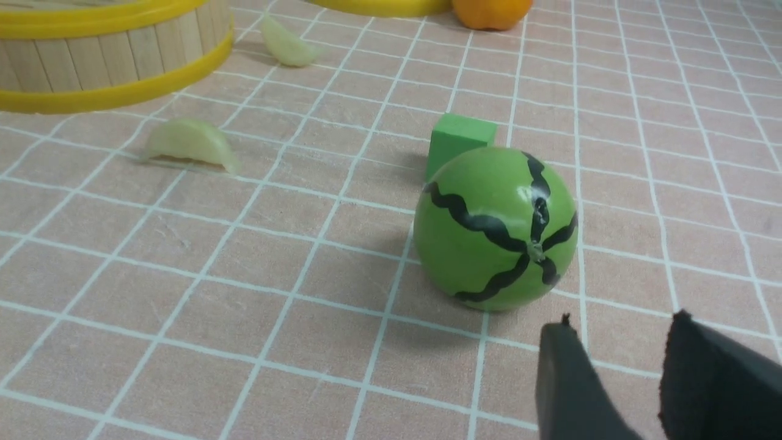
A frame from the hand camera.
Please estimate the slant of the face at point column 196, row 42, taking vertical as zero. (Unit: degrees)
1
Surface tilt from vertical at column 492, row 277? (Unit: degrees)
5
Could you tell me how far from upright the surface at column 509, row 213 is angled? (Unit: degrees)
54
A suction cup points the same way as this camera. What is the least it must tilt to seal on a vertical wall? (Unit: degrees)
42
